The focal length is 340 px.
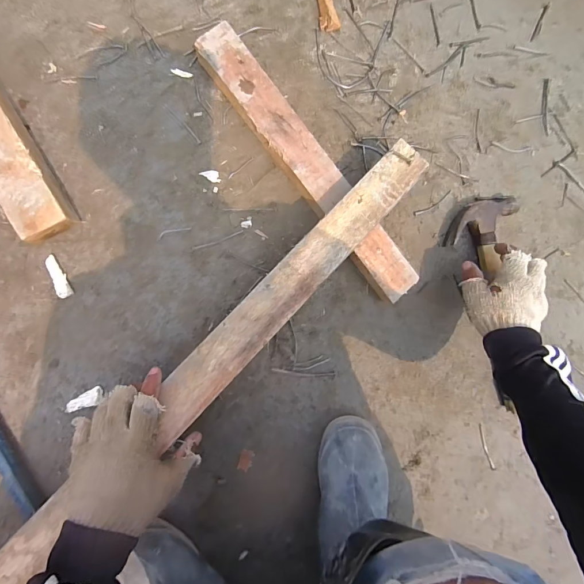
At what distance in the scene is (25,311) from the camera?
1.521 ft

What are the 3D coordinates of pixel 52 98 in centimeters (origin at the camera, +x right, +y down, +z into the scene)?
(-33.9, -27.5, 45.7)

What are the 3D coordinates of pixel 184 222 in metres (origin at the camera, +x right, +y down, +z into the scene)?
(-0.158, -0.104, 0.491)

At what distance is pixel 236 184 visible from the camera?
0.499 meters

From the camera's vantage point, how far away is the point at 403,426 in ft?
1.852

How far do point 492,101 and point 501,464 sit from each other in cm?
60.6

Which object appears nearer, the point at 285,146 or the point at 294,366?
the point at 285,146

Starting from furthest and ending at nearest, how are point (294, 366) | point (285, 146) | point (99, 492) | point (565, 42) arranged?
1. point (565, 42)
2. point (294, 366)
3. point (285, 146)
4. point (99, 492)

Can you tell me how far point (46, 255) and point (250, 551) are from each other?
1.687 feet

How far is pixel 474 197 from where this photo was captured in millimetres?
567

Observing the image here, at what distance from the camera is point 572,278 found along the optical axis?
605 millimetres

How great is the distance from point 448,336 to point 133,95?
0.608 metres

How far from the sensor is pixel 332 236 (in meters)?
0.442

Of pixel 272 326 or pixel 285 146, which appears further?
pixel 285 146

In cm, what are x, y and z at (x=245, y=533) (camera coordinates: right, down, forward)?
(-7.0, 35.0, 52.1)

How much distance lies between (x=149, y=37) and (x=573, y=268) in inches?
30.58

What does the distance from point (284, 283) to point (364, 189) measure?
167mm

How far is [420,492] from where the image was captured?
0.572 meters

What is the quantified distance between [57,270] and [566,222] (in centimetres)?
79.9

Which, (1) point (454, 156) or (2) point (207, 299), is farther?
(1) point (454, 156)

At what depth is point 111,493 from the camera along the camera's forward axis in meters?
0.334

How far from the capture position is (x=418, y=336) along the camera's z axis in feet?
1.843

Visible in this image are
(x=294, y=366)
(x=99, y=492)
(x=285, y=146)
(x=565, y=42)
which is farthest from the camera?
(x=565, y=42)
